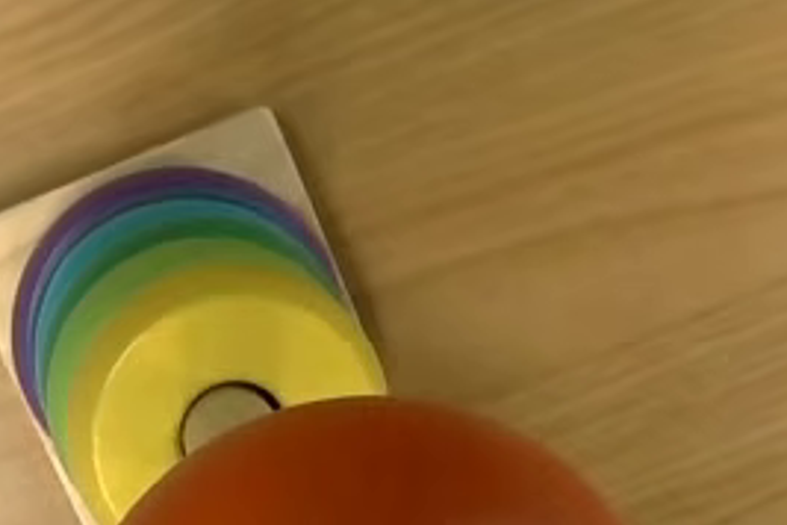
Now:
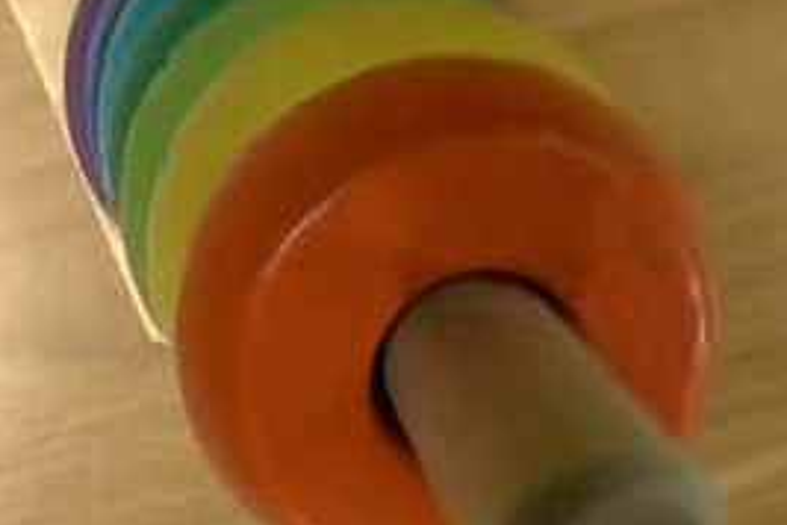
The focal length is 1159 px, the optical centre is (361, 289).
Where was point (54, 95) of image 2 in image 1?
[3, 349]
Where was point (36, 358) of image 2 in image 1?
out of view
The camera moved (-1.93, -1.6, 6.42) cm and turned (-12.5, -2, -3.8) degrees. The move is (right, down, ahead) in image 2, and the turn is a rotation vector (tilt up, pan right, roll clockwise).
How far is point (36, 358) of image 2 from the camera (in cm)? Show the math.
Same point in image 1: out of view, so can't triangulate
Depth ≈ 24.6 cm
